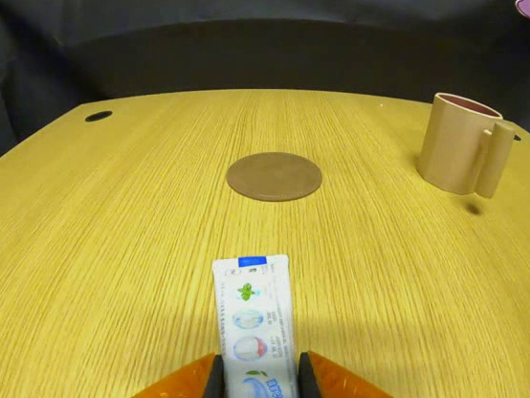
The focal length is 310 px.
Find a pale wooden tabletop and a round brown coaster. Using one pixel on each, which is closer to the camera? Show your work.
Pale wooden tabletop: pixel (56, 268), depth ≈ 21.0 cm
Round brown coaster: pixel (274, 176), depth ≈ 31.3 cm
Depths: 21.0 < 31.3
Closer: pale wooden tabletop
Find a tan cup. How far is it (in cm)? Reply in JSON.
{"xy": [463, 143], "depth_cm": 24.2}
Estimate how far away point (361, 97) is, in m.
0.549
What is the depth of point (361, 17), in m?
0.419
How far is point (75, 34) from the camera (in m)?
0.422
